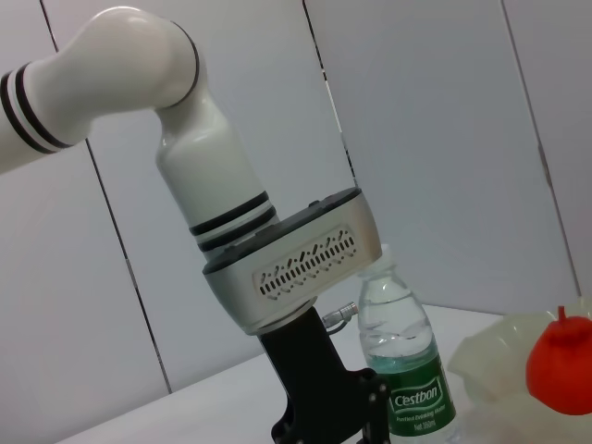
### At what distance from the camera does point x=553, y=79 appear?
58.3 cm.

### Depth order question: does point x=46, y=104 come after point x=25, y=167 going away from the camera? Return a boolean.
False

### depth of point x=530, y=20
58.6 cm.

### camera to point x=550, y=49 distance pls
57.6 cm.

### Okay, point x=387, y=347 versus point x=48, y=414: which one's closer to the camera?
Point x=387, y=347.

